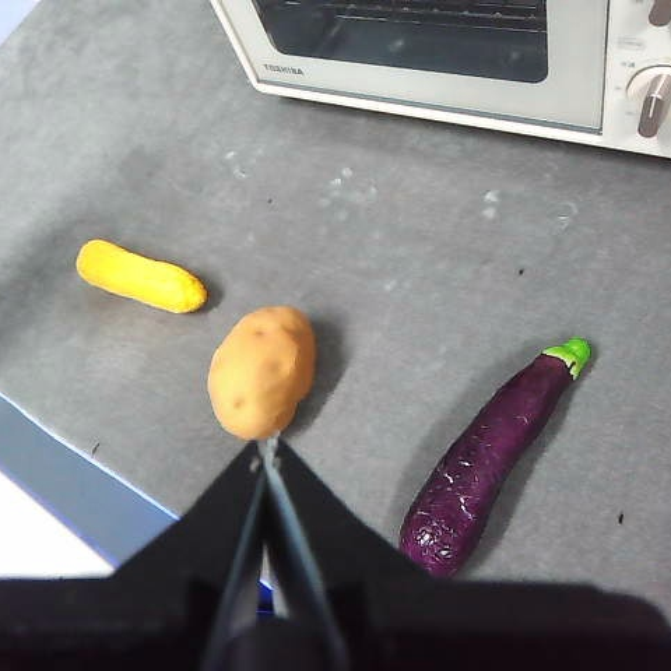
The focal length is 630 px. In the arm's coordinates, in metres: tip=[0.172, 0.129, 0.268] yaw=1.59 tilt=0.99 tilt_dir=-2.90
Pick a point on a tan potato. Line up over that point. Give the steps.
Tan potato: pixel (263, 362)
Going straight down, the gripper lands at: (417, 634)
Error right in the picture ≈ -0.069 m
Error up in the picture ≈ 0.148 m
Picture right, in the arm's axes = (cos(yaw), sin(yaw)) = (cos(1.59), sin(1.59)) = (-0.019, 1.000)
Picture up, in the arm's axes = (-sin(yaw), cos(yaw)) = (-1.000, -0.019)
Move = error right × picture right + error up × picture up = -0.069 × (-0.019, 1.000) + 0.148 × (-1.000, -0.019) = (-0.147, -0.072) m
Goal = tip + move = (0.172, 0.129) + (-0.147, -0.072) = (0.025, 0.057) m
Length of the move = √((-0.147)² + (-0.072)²) = 0.164 m
Lined up to begin with (within 0.02 m)? 0.164 ≥ 0.02, so no
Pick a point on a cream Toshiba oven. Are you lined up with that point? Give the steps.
Cream Toshiba oven: pixel (601, 73)
Going straight down, the gripper lands at: (417, 634)
Error right in the picture ≈ 0.151 m
Error up in the picture ≈ 0.275 m
Picture right, in the arm's axes = (cos(yaw), sin(yaw)) = (cos(1.59), sin(1.59)) = (-0.019, 1.000)
Picture up, in the arm's axes = (-sin(yaw), cos(yaw)) = (-1.000, -0.019)
Move = error right × picture right + error up × picture up = 0.151 × (-0.019, 1.000) + 0.275 × (-1.000, -0.019) = (-0.278, 0.146) m
Goal = tip + move = (0.172, 0.129) + (-0.278, 0.146) = (-0.106, 0.275) m
Length of the move = √((-0.278)² + 0.146²) = 0.314 m
Lined up (within 0.02 m)? 0.314 ≥ 0.02, so no
